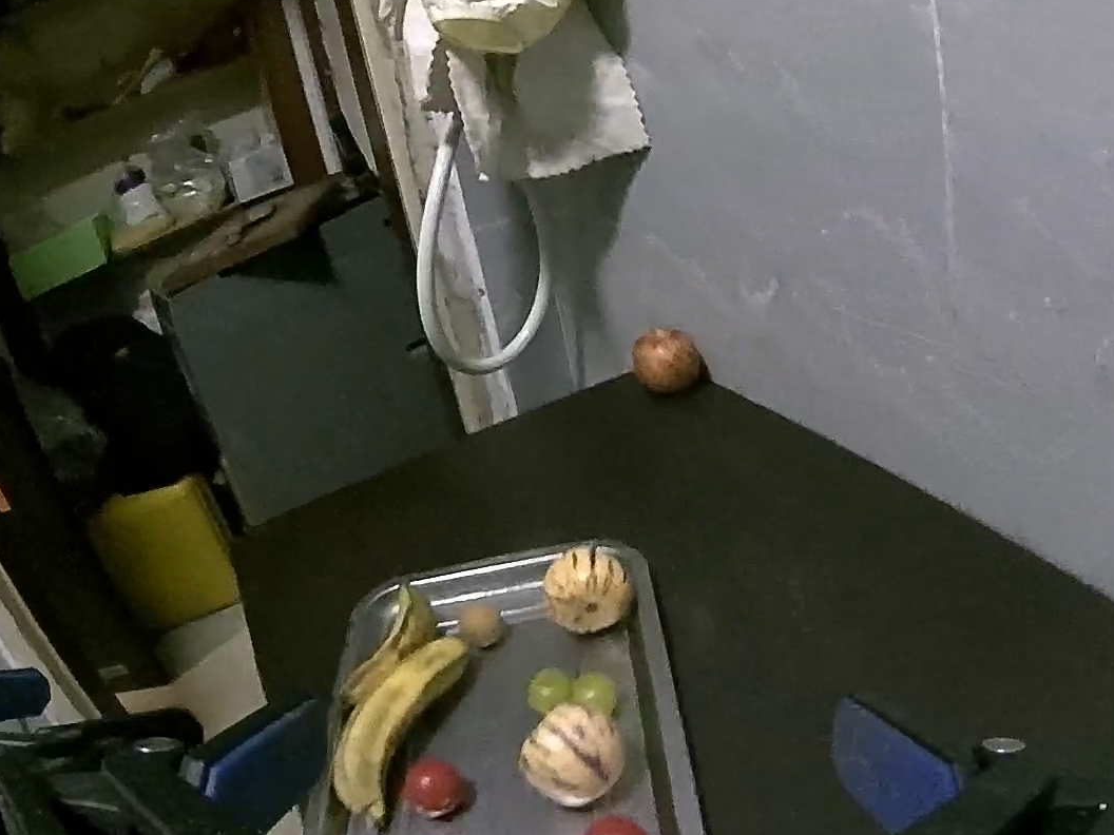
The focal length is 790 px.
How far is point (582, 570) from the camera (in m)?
0.469
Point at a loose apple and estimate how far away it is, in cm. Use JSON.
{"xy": [667, 358], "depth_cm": 72.3}
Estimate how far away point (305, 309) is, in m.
1.233
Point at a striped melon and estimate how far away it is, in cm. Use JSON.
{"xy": [572, 759], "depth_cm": 36.3}
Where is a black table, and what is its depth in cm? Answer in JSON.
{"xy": [888, 543], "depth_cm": 51.3}
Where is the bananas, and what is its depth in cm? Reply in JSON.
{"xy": [392, 722], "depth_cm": 41.8}
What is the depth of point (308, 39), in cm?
163.9
